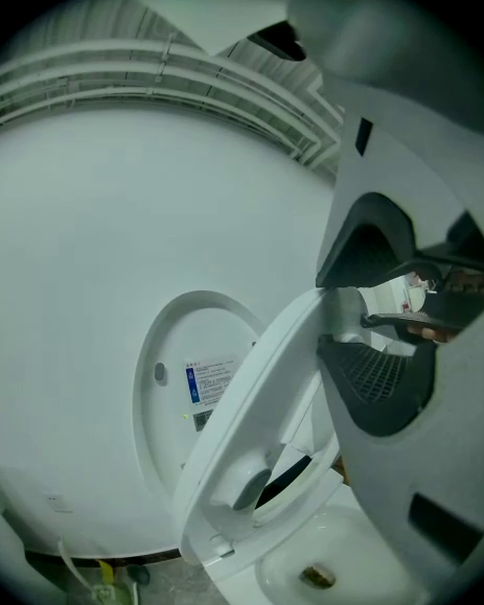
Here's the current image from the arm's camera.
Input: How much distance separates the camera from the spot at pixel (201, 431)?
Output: approx. 27.5cm
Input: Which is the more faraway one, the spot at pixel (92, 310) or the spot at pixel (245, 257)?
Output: the spot at pixel (245, 257)
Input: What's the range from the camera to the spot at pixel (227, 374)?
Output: approx. 36.9cm
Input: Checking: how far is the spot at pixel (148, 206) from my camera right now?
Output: approx. 44.0cm
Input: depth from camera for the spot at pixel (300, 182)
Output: approx. 117.7cm
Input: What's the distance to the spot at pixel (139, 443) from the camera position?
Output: approx. 19.2cm
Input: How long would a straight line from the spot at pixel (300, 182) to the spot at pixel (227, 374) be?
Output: approx. 157.6cm
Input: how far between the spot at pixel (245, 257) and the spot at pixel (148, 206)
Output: approx. 37.9cm
